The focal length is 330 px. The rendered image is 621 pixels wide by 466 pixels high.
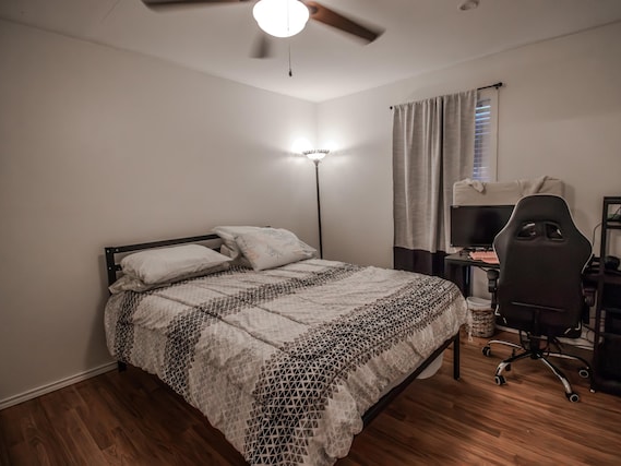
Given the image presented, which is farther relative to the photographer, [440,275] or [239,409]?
[440,275]

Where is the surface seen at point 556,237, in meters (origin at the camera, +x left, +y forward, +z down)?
(-1.53, 2.00, 0.03)

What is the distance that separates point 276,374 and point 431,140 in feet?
9.12

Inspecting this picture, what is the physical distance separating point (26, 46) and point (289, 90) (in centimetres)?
222

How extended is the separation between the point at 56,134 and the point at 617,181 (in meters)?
4.05

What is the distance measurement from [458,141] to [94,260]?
3255 mm

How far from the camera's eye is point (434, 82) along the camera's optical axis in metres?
3.23

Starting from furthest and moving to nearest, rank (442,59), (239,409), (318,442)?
(442,59)
(239,409)
(318,442)

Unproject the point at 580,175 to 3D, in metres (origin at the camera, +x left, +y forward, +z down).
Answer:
(-2.11, 2.50, -0.45)

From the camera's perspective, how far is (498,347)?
108 inches

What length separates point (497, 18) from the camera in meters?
2.22

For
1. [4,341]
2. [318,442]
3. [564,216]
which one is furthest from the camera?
[4,341]

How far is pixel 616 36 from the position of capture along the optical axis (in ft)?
7.49

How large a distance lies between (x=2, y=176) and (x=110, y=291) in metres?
1.00

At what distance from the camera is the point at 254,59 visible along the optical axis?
9.46 feet

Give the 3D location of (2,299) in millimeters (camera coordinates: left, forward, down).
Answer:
(2002, 2263, 435)

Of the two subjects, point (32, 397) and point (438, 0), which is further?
point (32, 397)

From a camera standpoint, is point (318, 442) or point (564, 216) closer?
point (318, 442)

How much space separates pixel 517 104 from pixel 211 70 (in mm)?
2746

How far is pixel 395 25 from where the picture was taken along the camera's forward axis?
232 cm

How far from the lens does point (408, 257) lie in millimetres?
3581

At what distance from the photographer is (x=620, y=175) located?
7.66 ft

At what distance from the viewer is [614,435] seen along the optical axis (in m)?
1.70
